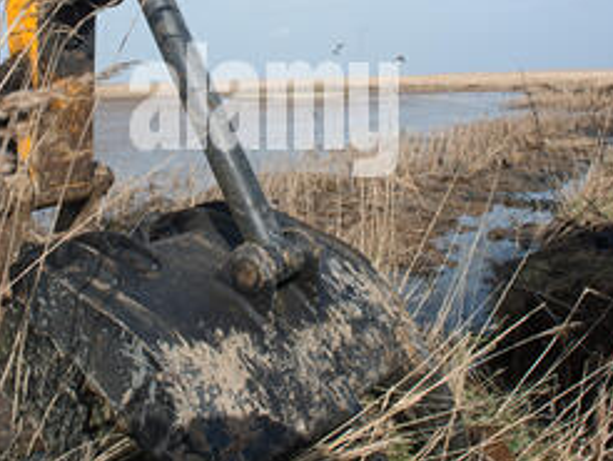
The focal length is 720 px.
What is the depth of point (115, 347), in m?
0.910
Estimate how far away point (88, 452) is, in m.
1.199
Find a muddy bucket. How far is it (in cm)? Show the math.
Location: (210, 365)
Edges: (16, 285), (459, 444)
Size in pixels = sqrt((459 - 16)^2 + (444 - 285)^2) = 471 px
True size ≈ 63.6 cm
Depth = focal length * true size / size in pixels = 720 * 63.6 / 471 = 97.2 cm
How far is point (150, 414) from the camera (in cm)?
88.7
